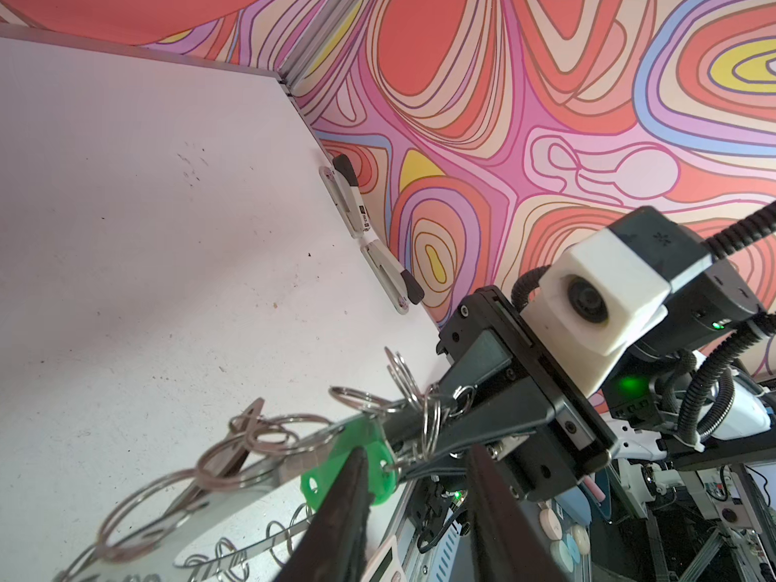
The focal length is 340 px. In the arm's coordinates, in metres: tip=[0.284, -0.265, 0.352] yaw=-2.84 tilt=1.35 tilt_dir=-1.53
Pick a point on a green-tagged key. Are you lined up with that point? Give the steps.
Green-tagged key: at (377, 448)
Spot straight below the gripper: (87, 563)
Error right in the image: about 0.002 m
Error up in the image: about 0.009 m
Image right, in the arm's axes = (cos(yaw), sin(yaw)) = (cos(-2.84), sin(-2.84)) = (-0.955, -0.297)
Image up, in the arm's axes = (-sin(yaw), cos(yaw)) = (0.297, -0.955)
Move = error right * image right + error up * image up = 0.002 * (-0.955, -0.297) + 0.009 * (0.297, -0.955) = (0.001, -0.009) m
Goal = tip + move = (0.284, -0.265) + (0.001, -0.009) = (0.285, -0.274) m
Distance to move = sqrt(0.001^2 + (-0.009)^2) = 0.009 m
Lined up (within 0.02 m)? 0.009 < 0.02, so yes
